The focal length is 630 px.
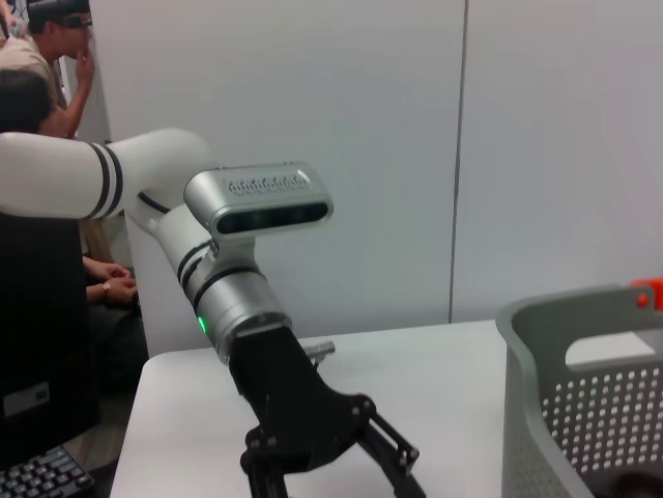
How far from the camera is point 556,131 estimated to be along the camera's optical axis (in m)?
0.762

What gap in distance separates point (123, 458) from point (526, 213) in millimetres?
543

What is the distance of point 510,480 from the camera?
0.440 metres

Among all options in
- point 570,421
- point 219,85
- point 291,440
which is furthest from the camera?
point 219,85

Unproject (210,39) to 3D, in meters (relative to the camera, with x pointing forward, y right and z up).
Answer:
(0.680, -0.137, 0.229)

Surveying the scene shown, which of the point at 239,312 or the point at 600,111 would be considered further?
the point at 600,111

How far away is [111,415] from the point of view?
1.917 metres

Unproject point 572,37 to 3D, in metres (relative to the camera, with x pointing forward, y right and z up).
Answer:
(0.723, 0.267, 0.245)

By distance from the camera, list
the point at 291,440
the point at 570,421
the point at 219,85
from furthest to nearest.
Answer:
the point at 219,85
the point at 570,421
the point at 291,440

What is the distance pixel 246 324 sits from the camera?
43.4cm

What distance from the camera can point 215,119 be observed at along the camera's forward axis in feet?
2.331

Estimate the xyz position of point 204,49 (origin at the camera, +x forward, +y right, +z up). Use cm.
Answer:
(68.3, -14.4, 22.0)

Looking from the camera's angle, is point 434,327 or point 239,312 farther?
point 434,327

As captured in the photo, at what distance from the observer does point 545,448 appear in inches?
13.85

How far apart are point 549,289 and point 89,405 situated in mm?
616

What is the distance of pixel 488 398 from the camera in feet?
2.125

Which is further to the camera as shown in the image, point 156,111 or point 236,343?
point 156,111

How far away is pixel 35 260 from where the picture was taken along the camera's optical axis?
682 mm

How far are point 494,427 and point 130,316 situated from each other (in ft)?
4.907

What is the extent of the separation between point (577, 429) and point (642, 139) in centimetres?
43.9

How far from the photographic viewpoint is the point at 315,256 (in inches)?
30.98

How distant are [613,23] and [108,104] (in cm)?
57.5

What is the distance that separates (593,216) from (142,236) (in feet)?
1.859
